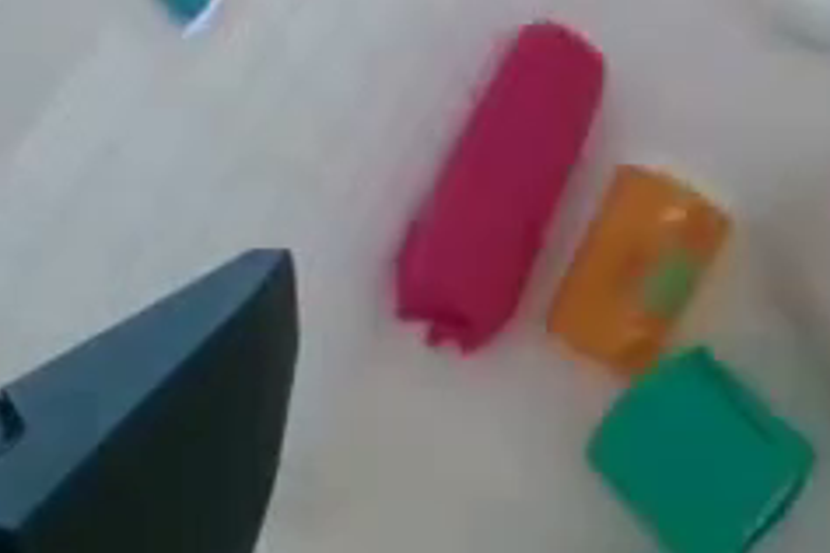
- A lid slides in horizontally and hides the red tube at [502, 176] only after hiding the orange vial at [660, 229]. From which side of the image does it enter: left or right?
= right
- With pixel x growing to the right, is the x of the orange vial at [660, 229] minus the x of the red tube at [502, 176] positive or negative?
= positive
